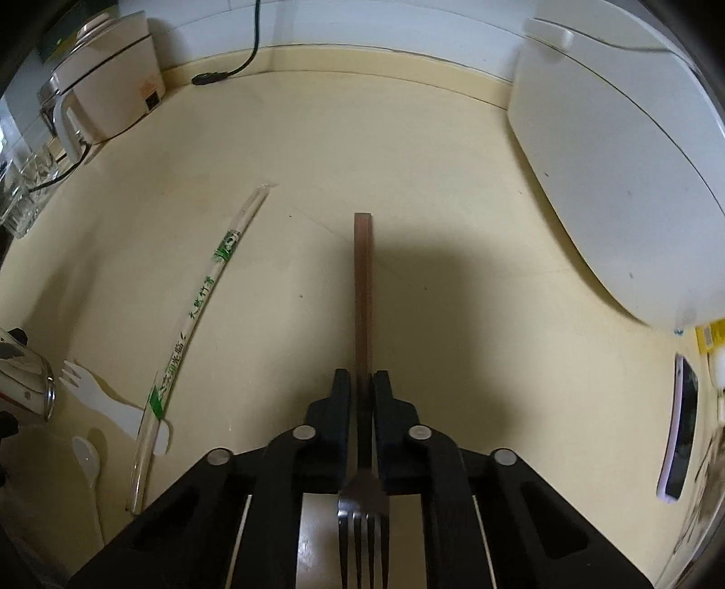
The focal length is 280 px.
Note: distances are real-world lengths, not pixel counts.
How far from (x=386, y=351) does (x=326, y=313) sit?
3.9 centimetres

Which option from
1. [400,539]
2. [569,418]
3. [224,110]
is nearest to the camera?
[400,539]

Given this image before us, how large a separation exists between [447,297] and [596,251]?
110 millimetres

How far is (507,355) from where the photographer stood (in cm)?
15.2

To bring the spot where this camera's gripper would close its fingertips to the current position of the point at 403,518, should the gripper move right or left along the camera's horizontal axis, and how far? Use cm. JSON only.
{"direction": "right", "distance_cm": 2.2}

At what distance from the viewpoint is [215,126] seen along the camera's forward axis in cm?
22.8

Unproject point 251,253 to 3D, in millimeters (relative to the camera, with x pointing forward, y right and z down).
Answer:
(167, -68, -35)

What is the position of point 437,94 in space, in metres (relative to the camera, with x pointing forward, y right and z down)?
(0.279, 0.104, -0.283)

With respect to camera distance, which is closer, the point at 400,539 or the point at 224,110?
the point at 400,539

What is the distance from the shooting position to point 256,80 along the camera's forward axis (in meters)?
0.278

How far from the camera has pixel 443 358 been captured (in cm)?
14.9

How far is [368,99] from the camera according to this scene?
10.07 inches

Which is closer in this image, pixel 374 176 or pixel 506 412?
pixel 506 412

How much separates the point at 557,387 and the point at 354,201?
7.45 inches

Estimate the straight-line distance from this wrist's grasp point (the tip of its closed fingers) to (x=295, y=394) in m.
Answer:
0.035

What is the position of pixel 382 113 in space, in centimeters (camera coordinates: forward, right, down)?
(24.3, 2.5, -20.5)

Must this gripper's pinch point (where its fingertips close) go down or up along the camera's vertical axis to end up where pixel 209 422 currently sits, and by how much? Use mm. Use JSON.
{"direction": "down", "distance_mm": 25}

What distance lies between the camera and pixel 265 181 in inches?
7.62

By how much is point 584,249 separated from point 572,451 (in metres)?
0.136

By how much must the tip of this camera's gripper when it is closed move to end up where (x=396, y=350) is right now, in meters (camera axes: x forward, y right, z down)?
(0.020, 0.019, -0.014)

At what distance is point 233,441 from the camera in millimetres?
124

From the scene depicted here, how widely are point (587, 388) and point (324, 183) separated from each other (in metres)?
0.247

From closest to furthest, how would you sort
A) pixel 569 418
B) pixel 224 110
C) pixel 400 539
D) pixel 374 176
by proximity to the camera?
pixel 400 539 → pixel 569 418 → pixel 374 176 → pixel 224 110

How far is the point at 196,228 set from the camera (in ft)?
0.571

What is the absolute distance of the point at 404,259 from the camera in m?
0.172

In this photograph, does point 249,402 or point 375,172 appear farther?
point 375,172

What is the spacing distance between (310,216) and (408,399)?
131mm
